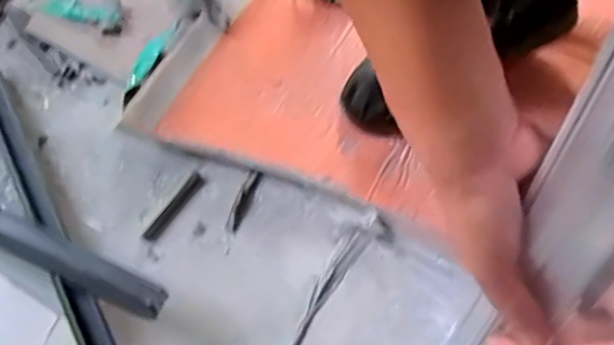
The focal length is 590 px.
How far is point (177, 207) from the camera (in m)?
0.53
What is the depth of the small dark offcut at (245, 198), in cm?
53.8
